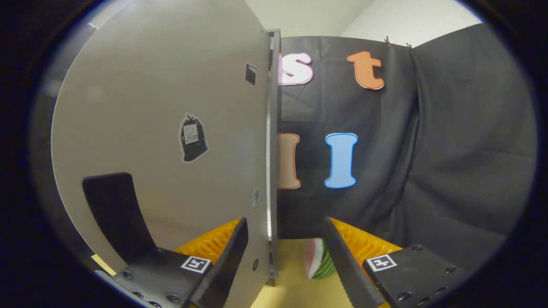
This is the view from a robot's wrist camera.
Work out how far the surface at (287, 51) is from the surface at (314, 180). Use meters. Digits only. 0.859
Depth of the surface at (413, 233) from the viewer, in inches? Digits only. 23.3
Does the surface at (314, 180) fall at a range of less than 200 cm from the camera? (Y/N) Y
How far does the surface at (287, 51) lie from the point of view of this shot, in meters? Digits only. 0.848
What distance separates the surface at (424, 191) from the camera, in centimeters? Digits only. 60.2
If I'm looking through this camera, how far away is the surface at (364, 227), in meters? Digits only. 0.825
